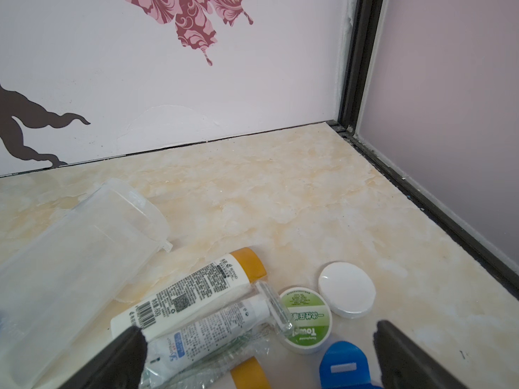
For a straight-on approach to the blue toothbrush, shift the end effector 5.5 centimeters to the right and 8.3 centimeters down.
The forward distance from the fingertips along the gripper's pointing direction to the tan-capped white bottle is 7.4 centimeters.
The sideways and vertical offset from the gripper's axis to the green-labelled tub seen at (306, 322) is 3.5 centimeters to the right and 7.0 centimeters down.
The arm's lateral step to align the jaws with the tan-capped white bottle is 5.9 centimeters to the left.
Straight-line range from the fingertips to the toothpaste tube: 8.2 centimeters.
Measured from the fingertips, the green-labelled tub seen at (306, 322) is 10.0 centimeters away.
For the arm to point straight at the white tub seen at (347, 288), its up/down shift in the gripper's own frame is 6.3 centimeters down.
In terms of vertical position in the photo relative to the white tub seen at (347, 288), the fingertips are further down.
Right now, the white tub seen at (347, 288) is 13.1 centimeters from the gripper tips.
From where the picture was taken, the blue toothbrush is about 15.8 centimeters away.
